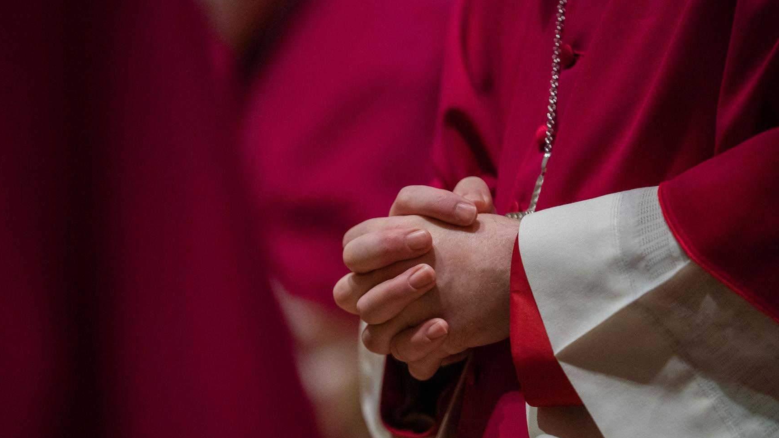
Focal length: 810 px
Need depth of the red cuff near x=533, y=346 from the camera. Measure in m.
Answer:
0.555 m
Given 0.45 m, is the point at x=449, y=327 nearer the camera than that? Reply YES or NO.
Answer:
NO
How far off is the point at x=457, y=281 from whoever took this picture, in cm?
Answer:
60.2 cm
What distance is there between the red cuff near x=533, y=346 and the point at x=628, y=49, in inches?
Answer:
9.4 in
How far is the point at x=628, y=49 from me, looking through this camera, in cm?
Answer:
61.0 cm
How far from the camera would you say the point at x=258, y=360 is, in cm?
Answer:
40.5 cm
